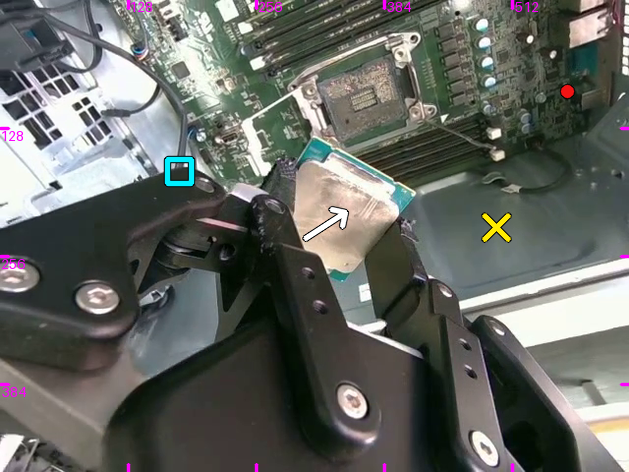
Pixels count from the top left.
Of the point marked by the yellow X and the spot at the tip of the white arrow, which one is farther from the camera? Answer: point marked by the yellow X
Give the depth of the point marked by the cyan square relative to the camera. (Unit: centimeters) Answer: 10.4
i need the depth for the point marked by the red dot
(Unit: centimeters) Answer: 29.3
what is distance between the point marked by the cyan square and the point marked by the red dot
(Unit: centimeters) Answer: 31.1
